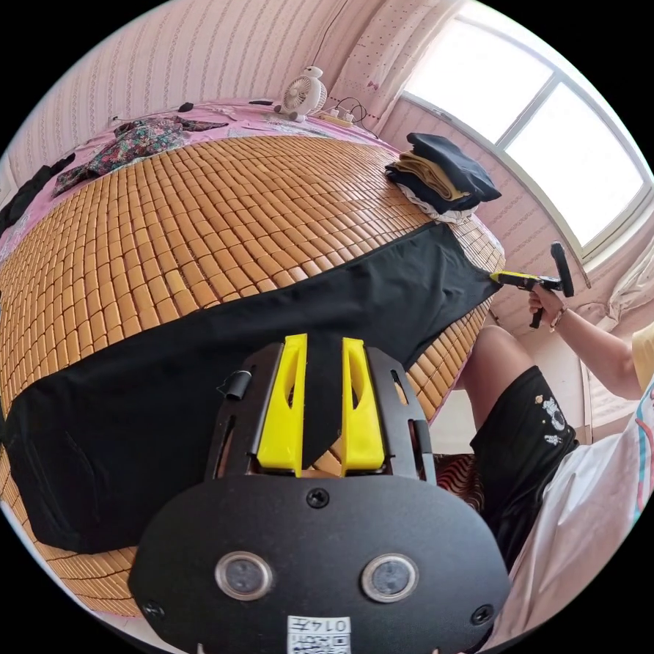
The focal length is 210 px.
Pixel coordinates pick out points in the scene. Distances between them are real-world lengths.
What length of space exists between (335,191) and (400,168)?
32.0cm

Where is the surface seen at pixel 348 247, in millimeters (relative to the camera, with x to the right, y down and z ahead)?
(37, -136, 337)

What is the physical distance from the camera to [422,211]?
1.747 ft

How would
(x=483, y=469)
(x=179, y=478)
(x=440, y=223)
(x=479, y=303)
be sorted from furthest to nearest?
(x=440, y=223)
(x=479, y=303)
(x=483, y=469)
(x=179, y=478)

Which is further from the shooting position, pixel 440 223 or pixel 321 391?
pixel 440 223

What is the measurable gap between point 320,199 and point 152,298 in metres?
0.359

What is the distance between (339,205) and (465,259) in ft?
1.254

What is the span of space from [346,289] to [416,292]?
0.451 ft

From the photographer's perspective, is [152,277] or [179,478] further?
[152,277]

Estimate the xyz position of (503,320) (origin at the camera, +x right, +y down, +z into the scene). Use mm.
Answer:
(1536, -79, 1409)

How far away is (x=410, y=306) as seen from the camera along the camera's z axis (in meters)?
0.315

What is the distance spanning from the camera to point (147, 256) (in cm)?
21.7

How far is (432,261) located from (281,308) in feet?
1.165

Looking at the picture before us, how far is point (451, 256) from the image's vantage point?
0.461 meters

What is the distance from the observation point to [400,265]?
14.04 inches

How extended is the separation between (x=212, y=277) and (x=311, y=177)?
368 millimetres

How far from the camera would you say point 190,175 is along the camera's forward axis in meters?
0.315

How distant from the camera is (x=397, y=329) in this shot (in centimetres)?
28.3

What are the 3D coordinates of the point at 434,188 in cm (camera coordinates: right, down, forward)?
(31.3, -40.8, 48.1)

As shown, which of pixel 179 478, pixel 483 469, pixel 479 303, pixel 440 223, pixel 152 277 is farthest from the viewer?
pixel 440 223

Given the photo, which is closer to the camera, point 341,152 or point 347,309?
point 347,309

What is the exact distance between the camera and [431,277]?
375 millimetres

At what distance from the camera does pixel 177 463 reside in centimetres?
13.4
